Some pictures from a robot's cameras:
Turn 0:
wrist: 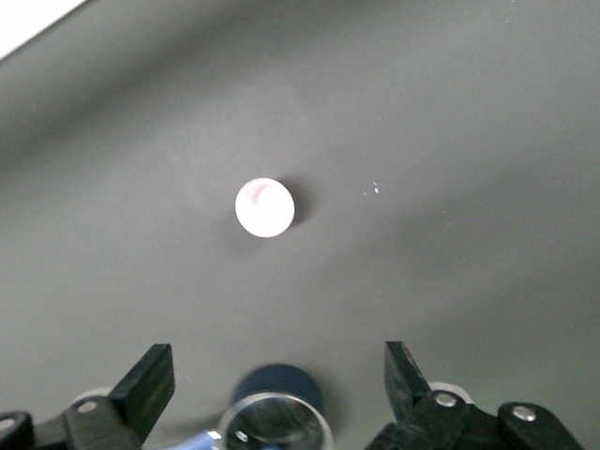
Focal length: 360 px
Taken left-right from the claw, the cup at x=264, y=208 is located 5 centimetres left.
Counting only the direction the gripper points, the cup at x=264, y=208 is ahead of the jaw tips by 38 centimetres.
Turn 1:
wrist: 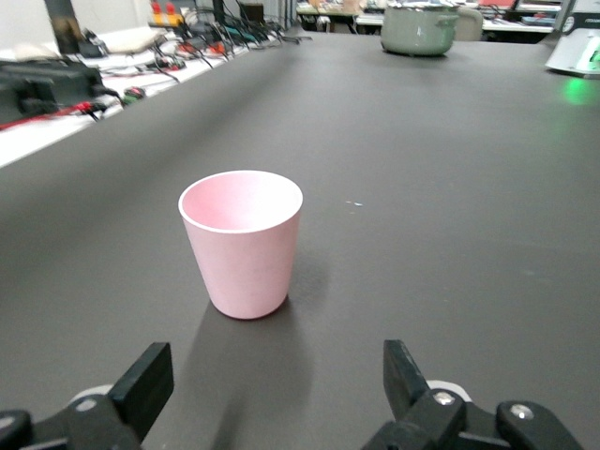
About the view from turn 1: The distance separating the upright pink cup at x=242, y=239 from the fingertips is 7 centimetres.
